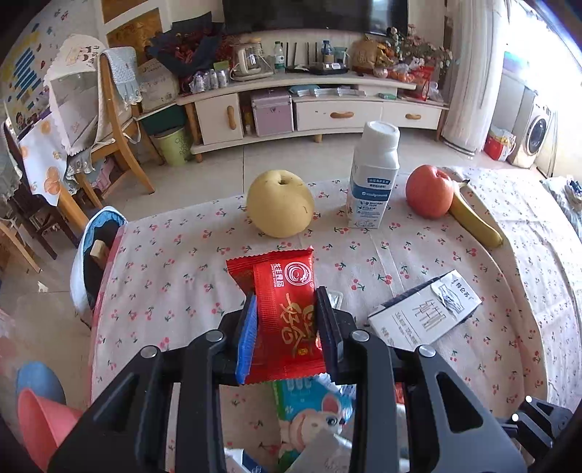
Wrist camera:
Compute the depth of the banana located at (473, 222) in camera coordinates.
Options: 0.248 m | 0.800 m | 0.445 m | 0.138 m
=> 0.248 m
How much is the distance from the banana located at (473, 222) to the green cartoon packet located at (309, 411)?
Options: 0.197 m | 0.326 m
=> 0.326 m
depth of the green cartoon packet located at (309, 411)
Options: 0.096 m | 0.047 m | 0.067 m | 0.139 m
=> 0.139 m
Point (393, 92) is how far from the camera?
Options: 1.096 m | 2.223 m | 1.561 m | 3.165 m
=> 1.096 m
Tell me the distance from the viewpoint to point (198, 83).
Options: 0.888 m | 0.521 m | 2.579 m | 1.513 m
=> 0.888 m
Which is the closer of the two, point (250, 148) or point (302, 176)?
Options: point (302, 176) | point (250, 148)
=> point (302, 176)
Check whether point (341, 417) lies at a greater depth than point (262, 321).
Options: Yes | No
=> Yes
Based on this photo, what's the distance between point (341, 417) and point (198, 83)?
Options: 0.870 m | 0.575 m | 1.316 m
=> 1.316 m
